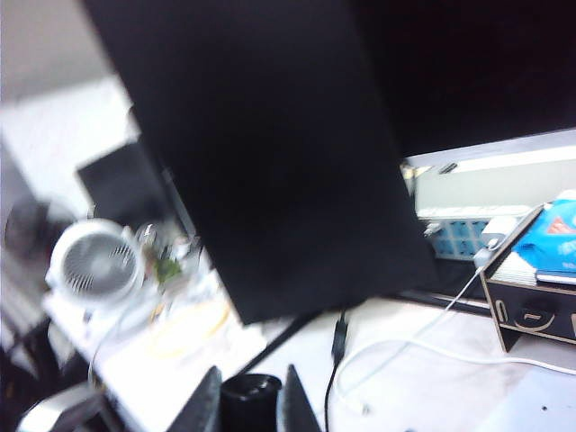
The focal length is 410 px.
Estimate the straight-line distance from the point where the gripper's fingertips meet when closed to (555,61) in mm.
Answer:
448

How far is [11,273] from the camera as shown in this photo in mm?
2872

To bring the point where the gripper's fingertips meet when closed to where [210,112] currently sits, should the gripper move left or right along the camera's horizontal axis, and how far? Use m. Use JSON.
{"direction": "left", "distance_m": 0.114}

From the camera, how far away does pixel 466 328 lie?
59.2 cm

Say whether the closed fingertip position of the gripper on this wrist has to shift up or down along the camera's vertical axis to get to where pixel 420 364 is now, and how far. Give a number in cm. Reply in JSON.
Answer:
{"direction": "down", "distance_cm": 16.8}

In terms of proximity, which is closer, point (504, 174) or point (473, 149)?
point (473, 149)

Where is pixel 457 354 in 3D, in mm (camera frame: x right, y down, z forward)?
(220, 186, 550)

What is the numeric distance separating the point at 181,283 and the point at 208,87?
0.799 m

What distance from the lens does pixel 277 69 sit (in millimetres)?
563

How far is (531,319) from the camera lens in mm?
463

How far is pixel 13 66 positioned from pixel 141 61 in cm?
284.9

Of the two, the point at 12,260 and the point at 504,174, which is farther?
the point at 12,260

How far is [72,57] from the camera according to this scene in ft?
9.678

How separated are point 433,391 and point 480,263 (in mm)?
271

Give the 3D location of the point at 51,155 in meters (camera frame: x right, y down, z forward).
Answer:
(-1.715, -0.423, 2.924)

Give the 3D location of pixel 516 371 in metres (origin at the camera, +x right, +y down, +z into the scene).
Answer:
(0.265, 0.186, 0.489)

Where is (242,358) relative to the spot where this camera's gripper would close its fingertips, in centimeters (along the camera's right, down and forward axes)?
(-8.4, 22.7, 65.6)

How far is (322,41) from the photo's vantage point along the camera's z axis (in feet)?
1.765

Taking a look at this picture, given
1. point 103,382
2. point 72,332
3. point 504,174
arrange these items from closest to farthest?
point 504,174 → point 103,382 → point 72,332

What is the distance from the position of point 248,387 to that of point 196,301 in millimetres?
1054

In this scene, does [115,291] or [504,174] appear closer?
[504,174]

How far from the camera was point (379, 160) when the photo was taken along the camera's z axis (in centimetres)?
58.2

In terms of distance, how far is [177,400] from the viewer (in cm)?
71.2

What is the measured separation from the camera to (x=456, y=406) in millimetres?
476

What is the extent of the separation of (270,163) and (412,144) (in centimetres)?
20.7

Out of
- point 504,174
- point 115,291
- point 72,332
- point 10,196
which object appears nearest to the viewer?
point 504,174

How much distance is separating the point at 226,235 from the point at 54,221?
2.804m
